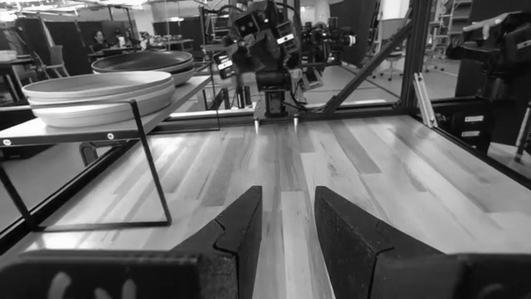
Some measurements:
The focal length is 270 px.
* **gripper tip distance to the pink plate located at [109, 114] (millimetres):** 280
